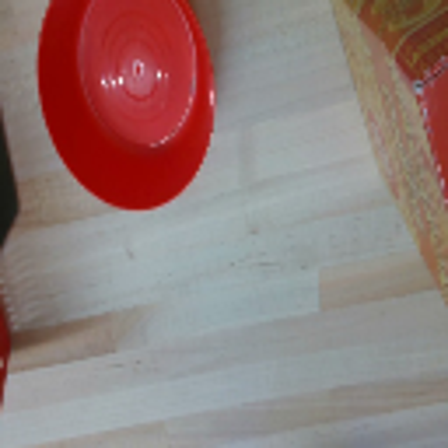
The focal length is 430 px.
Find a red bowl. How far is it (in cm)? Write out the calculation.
Pixel: (127, 92)
Edge pixels: (43, 105), (211, 105)
Span in pixels = 211 - 43 = 168 px
Physical span ≈ 12.5 cm
Depth = focal length × physical span / span in pixels = 430 × 12.5 / 168 = 32.0 cm
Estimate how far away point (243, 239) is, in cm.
38.3
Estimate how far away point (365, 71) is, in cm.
26.9
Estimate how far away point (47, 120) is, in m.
0.32
